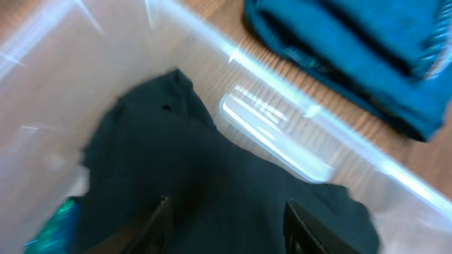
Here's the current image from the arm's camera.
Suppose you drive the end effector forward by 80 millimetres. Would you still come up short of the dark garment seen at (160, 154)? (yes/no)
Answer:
No.
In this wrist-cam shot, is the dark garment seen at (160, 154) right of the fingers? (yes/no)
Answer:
No.
